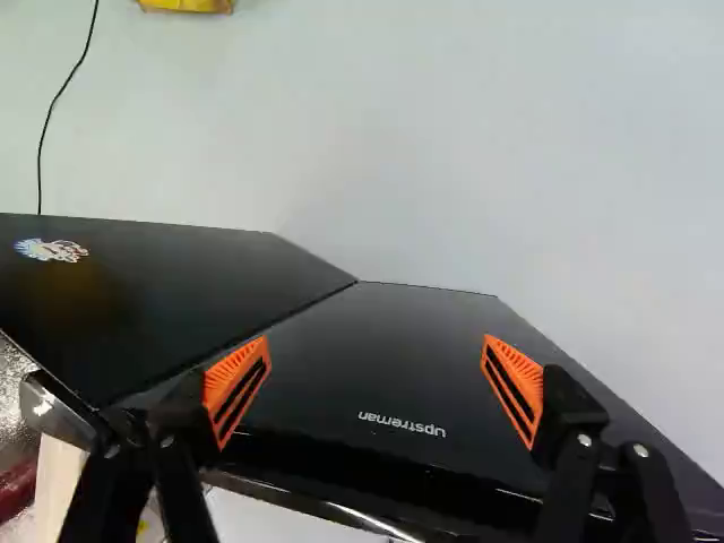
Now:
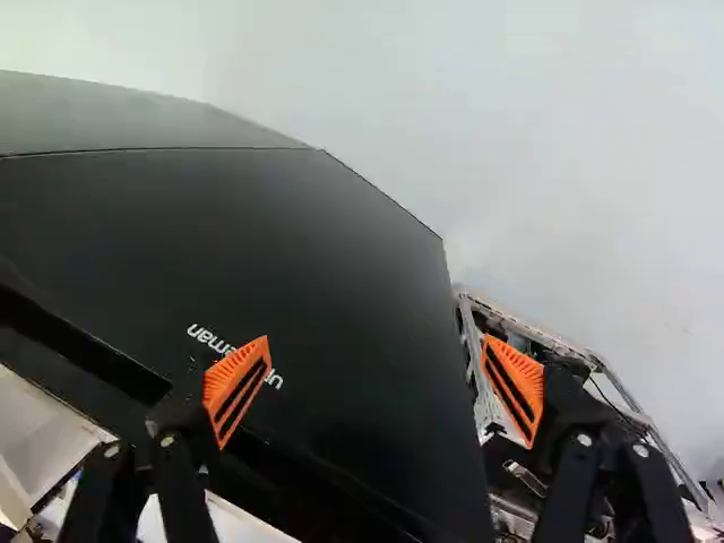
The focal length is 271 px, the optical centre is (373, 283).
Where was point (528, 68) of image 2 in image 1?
[537, 247]
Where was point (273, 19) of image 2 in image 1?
[343, 189]
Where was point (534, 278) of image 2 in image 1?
hidden
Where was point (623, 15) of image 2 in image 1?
[612, 218]
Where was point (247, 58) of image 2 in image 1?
[318, 210]
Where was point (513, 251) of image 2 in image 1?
hidden
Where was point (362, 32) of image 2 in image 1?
[409, 207]
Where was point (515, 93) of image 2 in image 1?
[526, 263]
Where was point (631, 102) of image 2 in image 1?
[623, 280]
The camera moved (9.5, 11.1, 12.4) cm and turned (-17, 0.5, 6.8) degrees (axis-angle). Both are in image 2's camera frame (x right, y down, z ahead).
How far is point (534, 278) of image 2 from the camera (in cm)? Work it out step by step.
Match in image 1: hidden, so can't triangulate
Estimated depth ≈ 84.9 cm
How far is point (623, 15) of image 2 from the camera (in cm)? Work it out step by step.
Match in image 1: (612, 218)
Lens distortion: too large to triangulate
Estimated depth ≈ 57.7 cm
